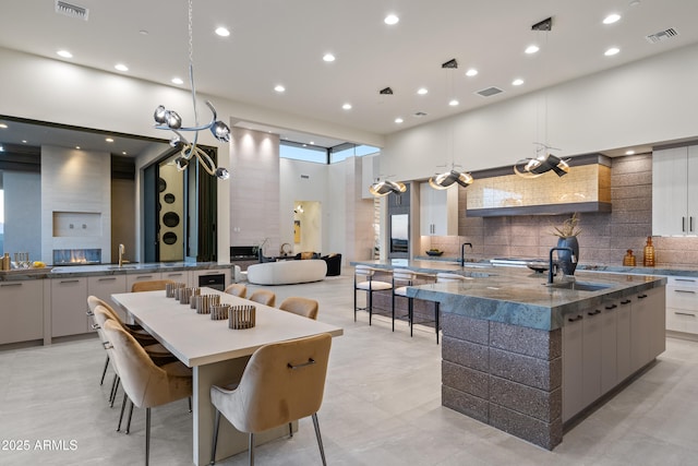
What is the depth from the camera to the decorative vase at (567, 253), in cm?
356.8
